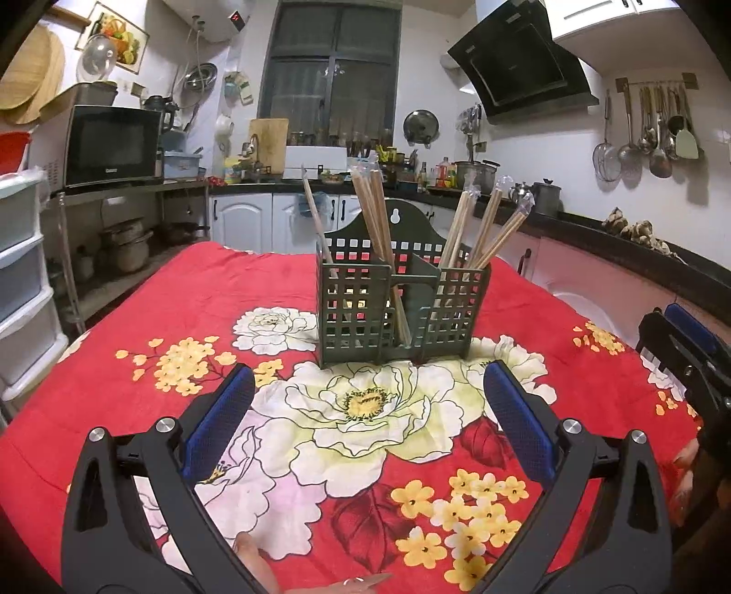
Report the depth value at point (383, 527).
12.0 cm.
Point (365, 53) is how far from the camera?
183.0 cm.
Distance, point (208, 195) to point (365, 53)?
182.6 cm.
Give an estimate of the distance between point (178, 434) and point (290, 357).
22.0 cm.
camera to point (384, 389) distance pls
24.2 cm.
What's the z-distance of point (178, 434) from the camera?
5.9 cm.
For this image, determine the depth of point (359, 308).
26.2 cm.
Is point (290, 357) more remote from the camera than point (208, 195)? (yes/no)
No.
